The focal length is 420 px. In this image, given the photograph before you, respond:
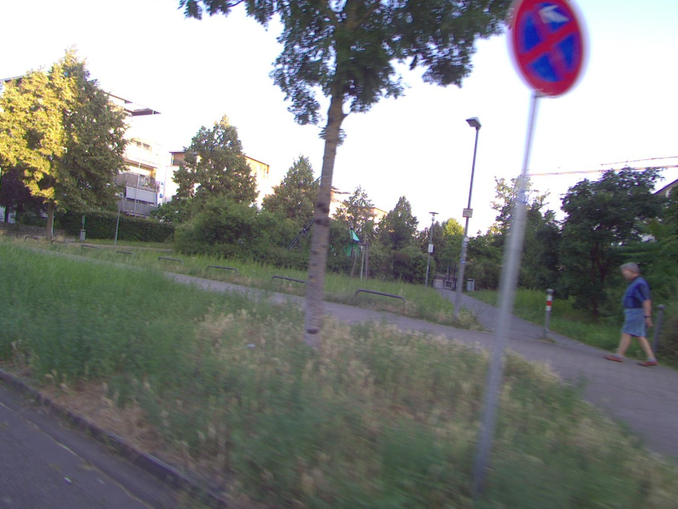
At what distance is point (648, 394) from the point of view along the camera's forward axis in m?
5.26

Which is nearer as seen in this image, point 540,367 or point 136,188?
point 540,367

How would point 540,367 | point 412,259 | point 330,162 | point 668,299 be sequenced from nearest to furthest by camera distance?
point 330,162
point 540,367
point 668,299
point 412,259

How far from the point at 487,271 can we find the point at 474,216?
21.6 meters

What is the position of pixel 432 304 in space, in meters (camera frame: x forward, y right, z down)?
(12.20, 2.76, 1.42)

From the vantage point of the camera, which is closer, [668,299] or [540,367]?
[540,367]

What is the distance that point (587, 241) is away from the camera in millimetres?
12407

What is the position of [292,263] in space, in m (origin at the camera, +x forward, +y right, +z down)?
(22.71, -2.49, 0.46)

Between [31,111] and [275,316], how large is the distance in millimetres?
25609

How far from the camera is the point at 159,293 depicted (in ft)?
25.5

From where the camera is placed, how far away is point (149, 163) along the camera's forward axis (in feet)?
161

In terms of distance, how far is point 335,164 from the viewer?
496cm

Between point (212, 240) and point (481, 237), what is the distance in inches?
780

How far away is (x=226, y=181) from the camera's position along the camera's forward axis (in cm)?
3384

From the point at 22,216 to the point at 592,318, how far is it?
4015cm

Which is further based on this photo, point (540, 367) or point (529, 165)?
point (540, 367)

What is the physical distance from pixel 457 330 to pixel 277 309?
151 inches

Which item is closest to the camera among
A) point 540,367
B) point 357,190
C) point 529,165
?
point 529,165

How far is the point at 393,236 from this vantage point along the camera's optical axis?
4553cm

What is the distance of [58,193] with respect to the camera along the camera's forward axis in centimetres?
2528

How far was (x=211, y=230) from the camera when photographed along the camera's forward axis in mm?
24212

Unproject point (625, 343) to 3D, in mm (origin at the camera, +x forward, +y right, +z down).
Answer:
(7080, 5021, 1497)

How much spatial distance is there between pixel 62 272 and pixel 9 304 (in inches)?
123
